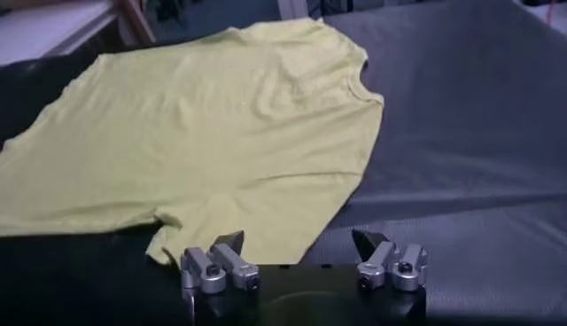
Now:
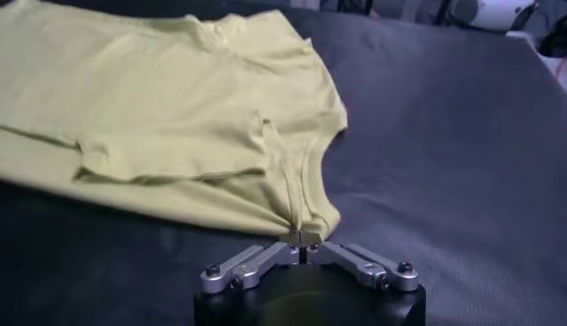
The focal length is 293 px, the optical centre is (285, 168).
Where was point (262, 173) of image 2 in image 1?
moved
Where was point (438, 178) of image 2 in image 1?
[459, 115]
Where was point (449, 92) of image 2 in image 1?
[449, 52]
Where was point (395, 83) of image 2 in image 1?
[400, 56]
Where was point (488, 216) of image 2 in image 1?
[510, 132]
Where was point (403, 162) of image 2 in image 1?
[426, 110]
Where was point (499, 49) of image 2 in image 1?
[482, 11]
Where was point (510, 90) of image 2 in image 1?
[502, 39]
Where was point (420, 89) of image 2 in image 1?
[423, 56]
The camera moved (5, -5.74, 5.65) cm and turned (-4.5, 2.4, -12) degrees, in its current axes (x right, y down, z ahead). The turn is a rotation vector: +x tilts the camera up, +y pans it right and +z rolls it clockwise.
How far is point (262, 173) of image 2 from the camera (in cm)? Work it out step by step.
Same point in image 1: it moved, so can't triangulate
Depth by eye ≈ 27.6 cm
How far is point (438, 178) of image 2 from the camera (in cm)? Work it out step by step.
Same point in image 1: (459, 115)
Lens distortion: small
With the camera's turn undone = (459, 115) rotated by (4.5, -2.4, 12) degrees = (454, 129)
Shift in y = 129 - 178 = -49 px
Pixels from centre = 129 - 168 = -39 px
Depth = (focal length · move down - pixels from centre · move ahead) / shift = (293 · (-5.74) - (-39) · 5.65) / (-49) = (-1681.82 - (-220.35)) / (-49) = -1461.47 / (-49) = 29.8 cm
